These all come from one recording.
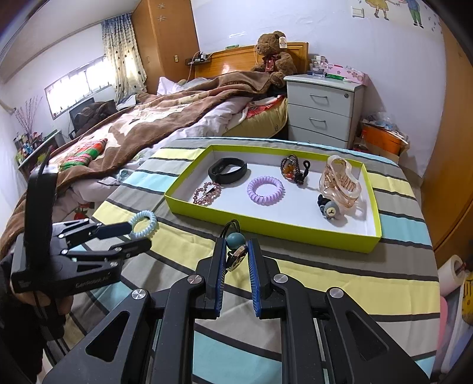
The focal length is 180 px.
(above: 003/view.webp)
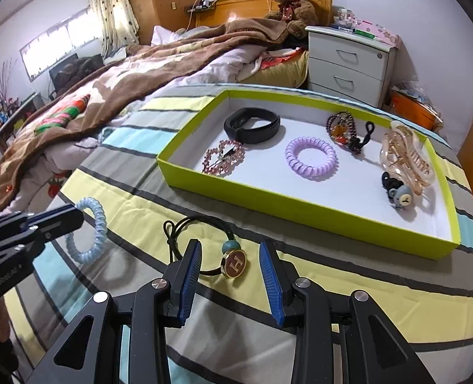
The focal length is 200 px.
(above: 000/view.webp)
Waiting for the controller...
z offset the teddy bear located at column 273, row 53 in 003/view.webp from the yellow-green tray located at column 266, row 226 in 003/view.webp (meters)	0.714
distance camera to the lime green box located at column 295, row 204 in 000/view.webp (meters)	0.128
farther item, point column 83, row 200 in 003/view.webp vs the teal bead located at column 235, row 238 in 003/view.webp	point column 83, row 200 in 003/view.webp
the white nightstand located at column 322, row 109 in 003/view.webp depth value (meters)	0.808
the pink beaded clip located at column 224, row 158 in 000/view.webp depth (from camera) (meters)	0.193
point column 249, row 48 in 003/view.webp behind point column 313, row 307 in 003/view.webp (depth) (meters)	1.165
